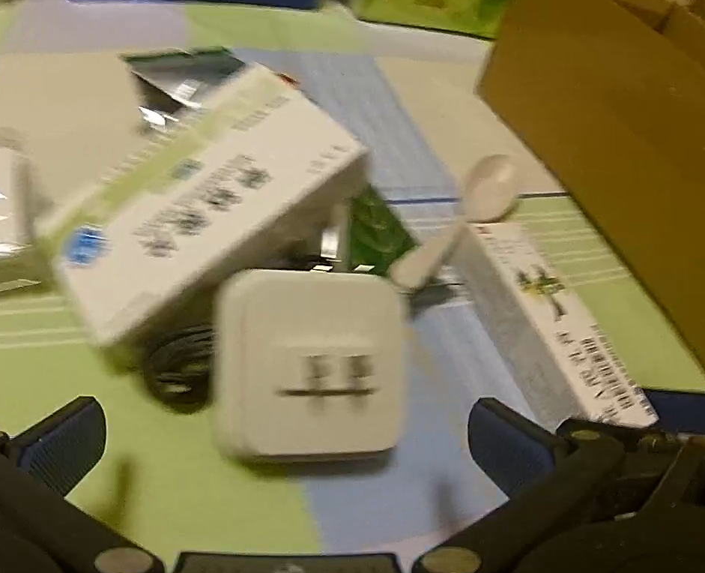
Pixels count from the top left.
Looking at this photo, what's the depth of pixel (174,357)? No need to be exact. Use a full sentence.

Relative to the camera, pixel (174,357) sits at a depth of 19 centimeters.

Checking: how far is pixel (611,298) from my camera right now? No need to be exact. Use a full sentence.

The z-distance from the camera to pixel (611,298) is 31 centimeters.

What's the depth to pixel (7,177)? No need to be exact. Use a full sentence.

The range from the camera to pixel (7,177) is 20 centimeters.

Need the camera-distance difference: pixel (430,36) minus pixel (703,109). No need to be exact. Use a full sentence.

Pixel (430,36) is more remote from the camera than pixel (703,109) by 24 centimeters.

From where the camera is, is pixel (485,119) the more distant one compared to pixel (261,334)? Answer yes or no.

yes

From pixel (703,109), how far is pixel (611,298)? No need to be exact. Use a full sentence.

The distance of pixel (703,109) from pixel (611,298) is about 12 centimeters.

